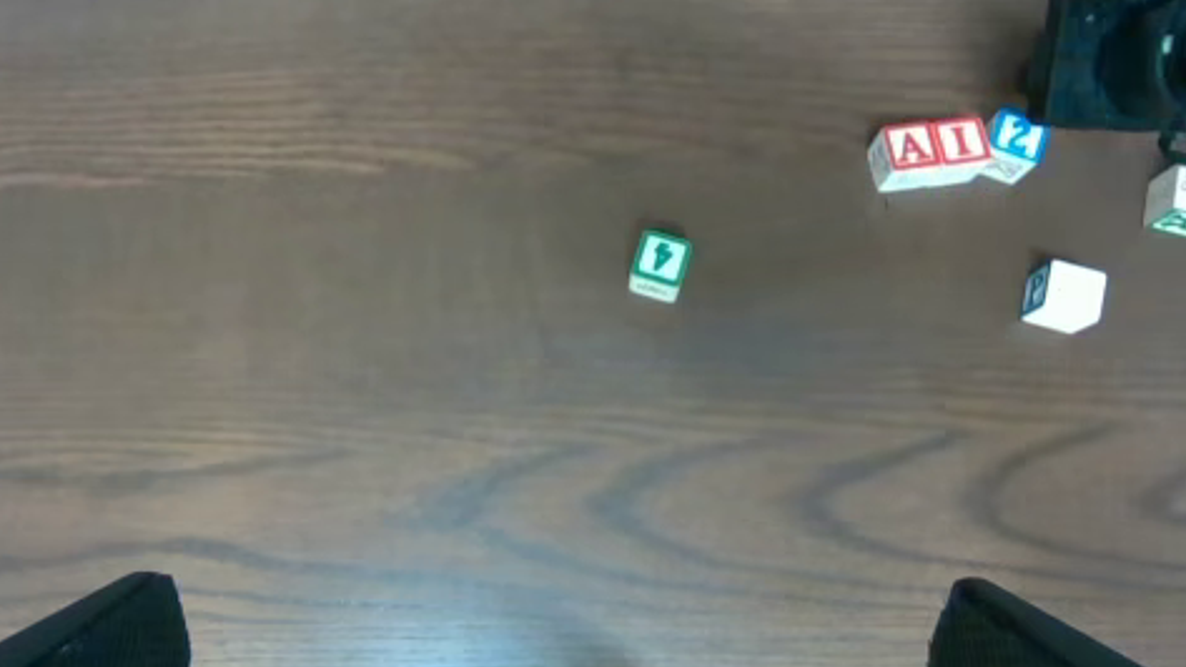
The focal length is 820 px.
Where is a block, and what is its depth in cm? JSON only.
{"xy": [1064, 292], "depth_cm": 45.4}
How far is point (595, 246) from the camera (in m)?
0.508
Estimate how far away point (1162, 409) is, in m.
0.464
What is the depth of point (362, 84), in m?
0.548
